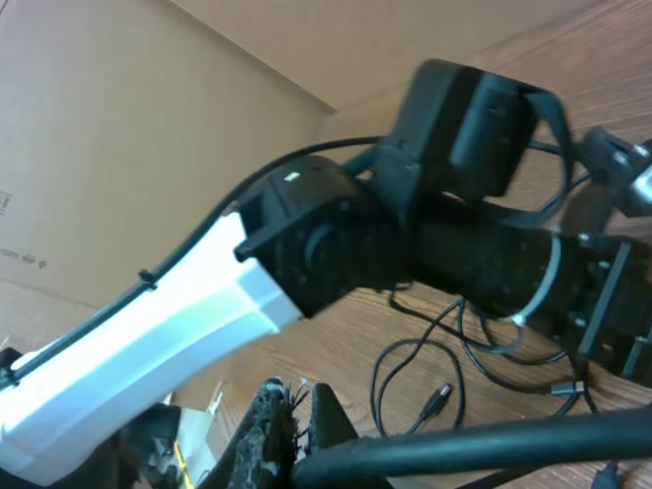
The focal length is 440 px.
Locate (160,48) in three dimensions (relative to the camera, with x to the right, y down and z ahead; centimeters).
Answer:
(-33.9, -40.3, 88.5)

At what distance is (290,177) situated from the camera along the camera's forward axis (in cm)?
24.1

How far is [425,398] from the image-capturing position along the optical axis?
502 millimetres

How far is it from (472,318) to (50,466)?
405 millimetres

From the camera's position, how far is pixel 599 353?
21.9 centimetres

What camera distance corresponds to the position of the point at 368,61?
79.1 cm

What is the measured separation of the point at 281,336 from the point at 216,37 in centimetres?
64.6

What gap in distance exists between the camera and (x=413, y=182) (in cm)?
22.1

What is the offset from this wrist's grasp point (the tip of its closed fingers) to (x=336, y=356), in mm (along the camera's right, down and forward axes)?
(19, 137, 580)

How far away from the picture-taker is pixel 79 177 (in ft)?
2.758

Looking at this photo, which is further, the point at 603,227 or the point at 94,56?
the point at 94,56

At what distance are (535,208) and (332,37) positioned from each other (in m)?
0.479

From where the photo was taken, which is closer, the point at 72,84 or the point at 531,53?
the point at 531,53

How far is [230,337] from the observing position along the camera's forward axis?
0.238m

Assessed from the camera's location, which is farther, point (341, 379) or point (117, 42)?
point (117, 42)

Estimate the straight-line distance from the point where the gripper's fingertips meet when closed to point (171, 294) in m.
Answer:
0.157

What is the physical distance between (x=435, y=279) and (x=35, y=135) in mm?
851

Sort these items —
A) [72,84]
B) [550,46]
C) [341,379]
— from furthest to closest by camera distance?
[72,84] > [341,379] > [550,46]

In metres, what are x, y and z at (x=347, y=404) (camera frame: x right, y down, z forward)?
(0.029, 0.221, 0.612)

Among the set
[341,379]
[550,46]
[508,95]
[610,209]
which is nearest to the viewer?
[508,95]

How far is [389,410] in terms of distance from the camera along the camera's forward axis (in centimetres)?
54.1

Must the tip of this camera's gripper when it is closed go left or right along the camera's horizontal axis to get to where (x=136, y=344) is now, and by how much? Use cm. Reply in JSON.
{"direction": "left", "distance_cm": 9.6}

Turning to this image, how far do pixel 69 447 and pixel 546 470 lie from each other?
1.177 ft

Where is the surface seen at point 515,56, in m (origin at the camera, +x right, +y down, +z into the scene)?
(0.250, -0.249, 0.588)

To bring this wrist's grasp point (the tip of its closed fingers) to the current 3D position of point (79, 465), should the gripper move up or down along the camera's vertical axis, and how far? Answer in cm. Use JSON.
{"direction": "down", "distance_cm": 9.8}

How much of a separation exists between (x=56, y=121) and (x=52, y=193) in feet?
0.453

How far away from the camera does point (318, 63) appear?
86.2 cm
